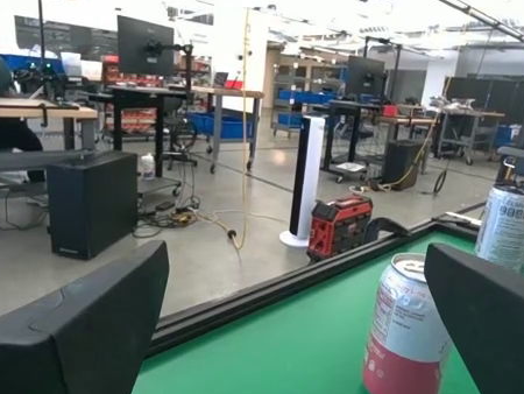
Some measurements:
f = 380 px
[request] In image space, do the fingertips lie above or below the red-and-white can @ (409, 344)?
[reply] above
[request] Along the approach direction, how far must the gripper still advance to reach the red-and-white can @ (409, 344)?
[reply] about 13.2 cm
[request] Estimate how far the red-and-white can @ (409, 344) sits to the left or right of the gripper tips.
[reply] right 9.9 cm
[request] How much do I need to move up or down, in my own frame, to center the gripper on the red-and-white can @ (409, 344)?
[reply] down 15.0 cm
